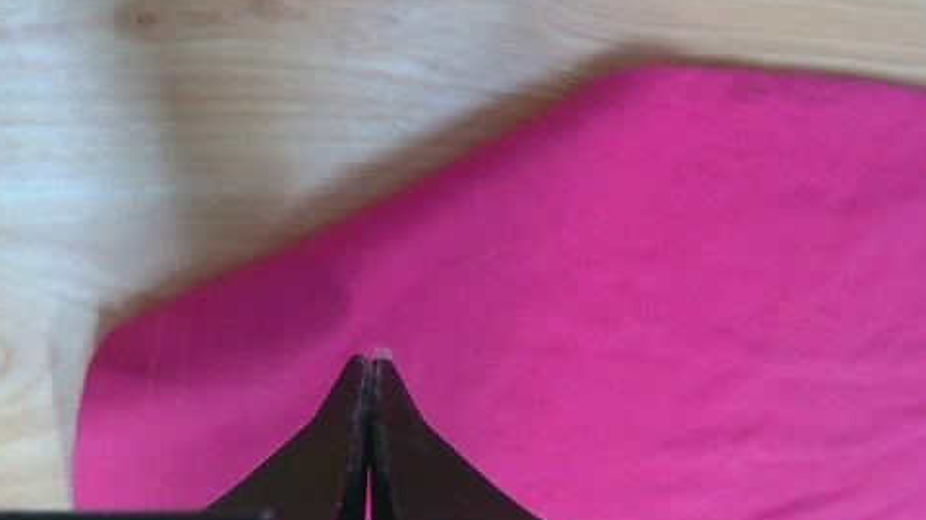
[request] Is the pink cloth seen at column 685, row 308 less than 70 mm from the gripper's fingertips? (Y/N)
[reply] N
